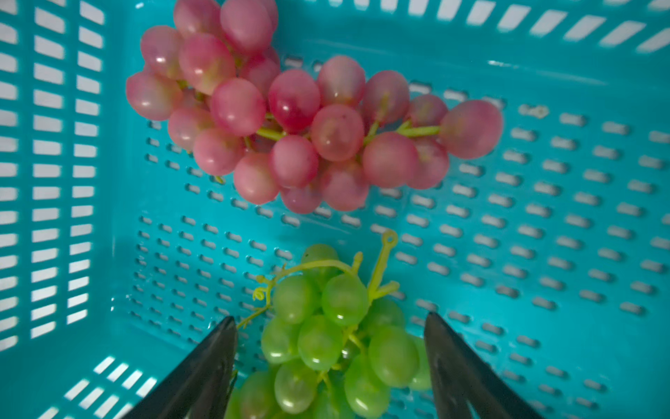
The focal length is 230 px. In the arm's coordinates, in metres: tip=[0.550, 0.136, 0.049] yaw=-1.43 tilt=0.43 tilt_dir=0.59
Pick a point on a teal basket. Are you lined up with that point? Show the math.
Teal basket: at (544, 236)
Spot straight below the gripper: (328, 335)
Error right in the picture: about 0.090 m
Error up in the picture: about 0.037 m
Picture right, in the arm's axes = (cos(yaw), sin(yaw)) = (cos(-1.43), sin(-1.43)) = (0.140, -0.990)
Picture up, in the arm's axes = (-sin(yaw), cos(yaw)) = (0.990, 0.140)
Move = error right * picture right + error up * picture up = 0.090 * (0.140, -0.990) + 0.037 * (0.990, 0.140) = (0.049, -0.084) m
New position = tip + move = (0.550, 0.136) + (0.049, -0.084) = (0.599, 0.052) m
Length of the move = sqrt(0.049^2 + (-0.084)^2) = 0.097 m
Lined up (within 0.02 m)? 0.097 >= 0.02, so no
